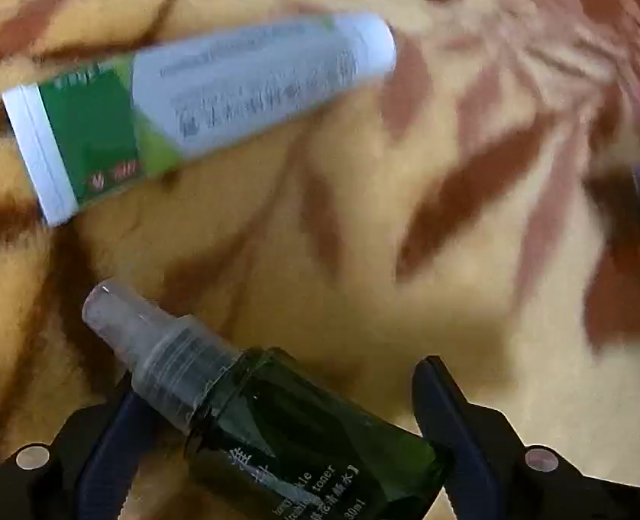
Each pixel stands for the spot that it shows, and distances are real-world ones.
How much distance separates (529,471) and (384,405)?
0.165 ft

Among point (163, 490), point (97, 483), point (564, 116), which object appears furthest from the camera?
point (564, 116)

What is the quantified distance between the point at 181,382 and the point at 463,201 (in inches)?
4.06

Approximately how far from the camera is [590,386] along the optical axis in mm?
136

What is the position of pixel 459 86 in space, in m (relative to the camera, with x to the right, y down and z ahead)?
(0.053, -0.064, 0.162)

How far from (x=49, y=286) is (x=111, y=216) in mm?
25

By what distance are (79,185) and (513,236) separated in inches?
5.17

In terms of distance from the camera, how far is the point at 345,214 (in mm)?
133

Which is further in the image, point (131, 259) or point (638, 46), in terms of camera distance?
point (638, 46)

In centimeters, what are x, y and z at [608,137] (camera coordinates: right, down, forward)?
(13.2, -5.5, 18.1)

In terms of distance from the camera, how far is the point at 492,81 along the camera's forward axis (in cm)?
16.9

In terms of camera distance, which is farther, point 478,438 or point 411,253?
point 411,253

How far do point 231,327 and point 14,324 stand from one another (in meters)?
0.055

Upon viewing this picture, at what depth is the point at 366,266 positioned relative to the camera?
12.9cm

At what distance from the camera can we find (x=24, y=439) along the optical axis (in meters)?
0.089

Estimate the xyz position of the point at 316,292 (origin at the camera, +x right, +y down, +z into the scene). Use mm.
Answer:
(-1, 9, 123)

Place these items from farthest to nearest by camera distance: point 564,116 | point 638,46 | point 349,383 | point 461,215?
point 638,46 > point 564,116 > point 461,215 > point 349,383

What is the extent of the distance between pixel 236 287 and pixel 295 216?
1.03 inches

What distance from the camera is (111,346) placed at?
0.323 feet

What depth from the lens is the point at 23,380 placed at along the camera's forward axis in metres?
0.094

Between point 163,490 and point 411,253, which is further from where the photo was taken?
point 411,253

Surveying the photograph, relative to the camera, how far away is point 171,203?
0.394ft

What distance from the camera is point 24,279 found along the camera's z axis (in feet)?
0.329
